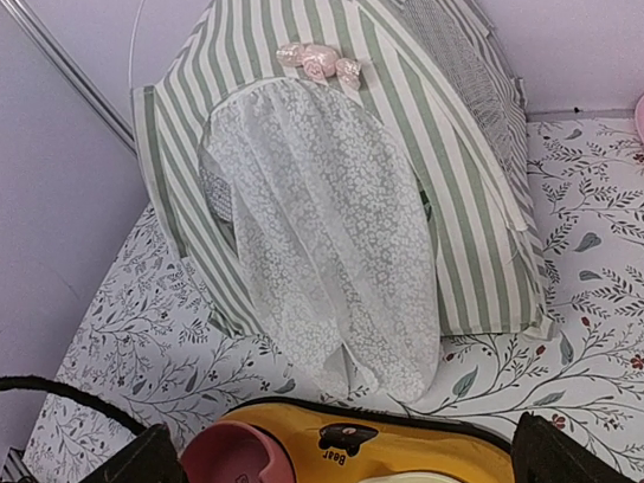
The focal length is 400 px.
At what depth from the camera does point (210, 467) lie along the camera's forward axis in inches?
13.87

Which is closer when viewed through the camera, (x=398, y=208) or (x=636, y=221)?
(x=398, y=208)

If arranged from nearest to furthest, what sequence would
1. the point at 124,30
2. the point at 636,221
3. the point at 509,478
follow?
the point at 509,478 < the point at 636,221 < the point at 124,30

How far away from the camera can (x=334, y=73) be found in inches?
9.44

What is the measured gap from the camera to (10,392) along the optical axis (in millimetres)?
613

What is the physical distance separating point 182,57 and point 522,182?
1.081 feet

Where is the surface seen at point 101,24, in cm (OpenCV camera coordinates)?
(-41.7, -40.3, 60.3)

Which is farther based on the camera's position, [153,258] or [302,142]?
[153,258]

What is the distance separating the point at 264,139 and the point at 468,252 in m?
0.172

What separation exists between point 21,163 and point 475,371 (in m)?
0.856

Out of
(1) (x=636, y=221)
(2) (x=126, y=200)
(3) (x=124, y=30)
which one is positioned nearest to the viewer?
(1) (x=636, y=221)

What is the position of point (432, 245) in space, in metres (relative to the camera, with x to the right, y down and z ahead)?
(0.083, 0.003, 0.296)

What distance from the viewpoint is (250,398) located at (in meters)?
0.426

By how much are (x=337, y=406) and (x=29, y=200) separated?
2.375 feet

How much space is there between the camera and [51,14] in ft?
1.989

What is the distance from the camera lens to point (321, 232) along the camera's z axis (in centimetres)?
31.9

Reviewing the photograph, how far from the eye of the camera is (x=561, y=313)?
1.055 ft

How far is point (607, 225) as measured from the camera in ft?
1.126

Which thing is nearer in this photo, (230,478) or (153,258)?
(230,478)

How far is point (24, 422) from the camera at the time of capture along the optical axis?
62.8 centimetres

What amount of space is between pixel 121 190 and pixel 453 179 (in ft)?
2.731

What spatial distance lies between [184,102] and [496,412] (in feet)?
1.206

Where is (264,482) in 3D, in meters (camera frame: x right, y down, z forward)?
(-0.050, 0.200, 0.294)
